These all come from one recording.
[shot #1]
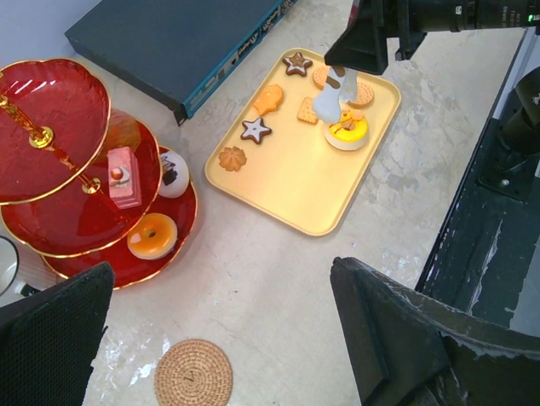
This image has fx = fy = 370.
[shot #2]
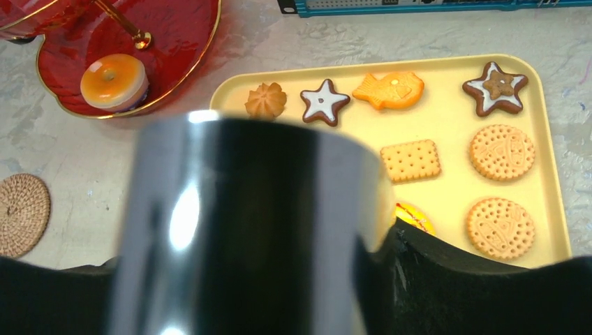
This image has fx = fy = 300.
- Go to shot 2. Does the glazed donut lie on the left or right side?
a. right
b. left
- b. left
